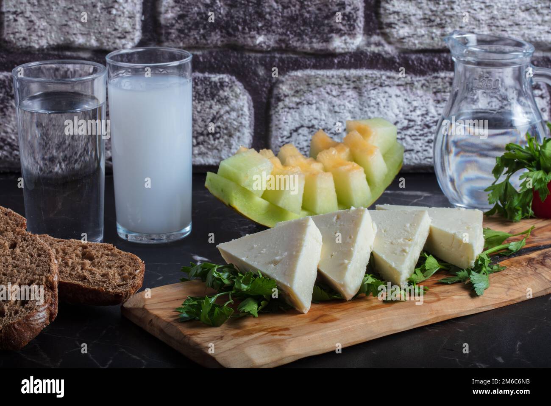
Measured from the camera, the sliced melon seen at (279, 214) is 85.1 centimetres away.
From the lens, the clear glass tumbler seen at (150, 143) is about 81.3 centimetres away.
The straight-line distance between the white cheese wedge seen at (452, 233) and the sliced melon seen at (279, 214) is 14.8 centimetres.
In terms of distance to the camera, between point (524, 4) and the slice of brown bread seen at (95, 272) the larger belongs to point (524, 4).
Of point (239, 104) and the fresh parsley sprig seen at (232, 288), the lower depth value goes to the fresh parsley sprig seen at (232, 288).
